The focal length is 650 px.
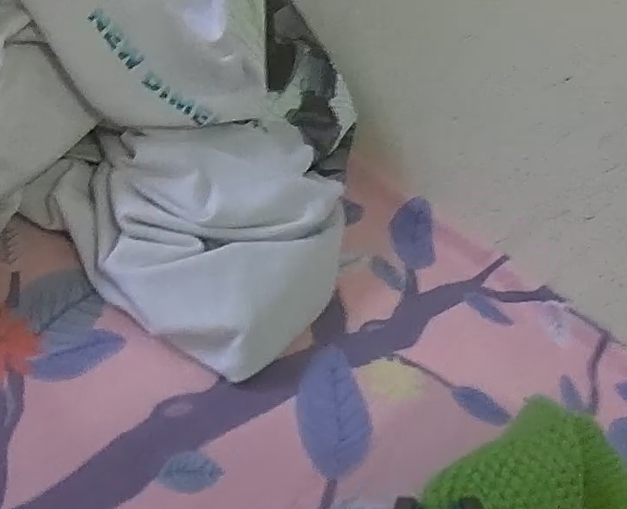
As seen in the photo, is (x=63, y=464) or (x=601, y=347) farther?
(x=601, y=347)

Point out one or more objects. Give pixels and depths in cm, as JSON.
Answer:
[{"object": "pink flowered sheet", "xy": [80, 424], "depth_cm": 16.3}]

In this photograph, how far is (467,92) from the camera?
0.30 meters

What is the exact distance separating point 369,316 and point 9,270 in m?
0.14

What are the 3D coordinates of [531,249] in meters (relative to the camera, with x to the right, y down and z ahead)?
(0.111, -0.004, 0.322)

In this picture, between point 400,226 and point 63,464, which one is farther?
point 400,226

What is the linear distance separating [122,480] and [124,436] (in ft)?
0.04

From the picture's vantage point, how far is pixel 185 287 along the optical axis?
19.9cm

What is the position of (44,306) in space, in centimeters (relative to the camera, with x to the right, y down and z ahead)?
(-8.2, 1.3, 18.7)

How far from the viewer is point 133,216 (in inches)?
8.18

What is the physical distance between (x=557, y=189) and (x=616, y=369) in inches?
3.92

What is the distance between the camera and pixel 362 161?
34.1cm

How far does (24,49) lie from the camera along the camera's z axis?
18.7 centimetres

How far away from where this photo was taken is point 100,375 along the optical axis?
0.18 metres

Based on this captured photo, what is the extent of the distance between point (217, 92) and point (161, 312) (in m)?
0.09

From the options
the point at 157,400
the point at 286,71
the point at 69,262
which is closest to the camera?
the point at 157,400

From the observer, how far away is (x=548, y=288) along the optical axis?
1.067 ft

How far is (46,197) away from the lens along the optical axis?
0.691 feet
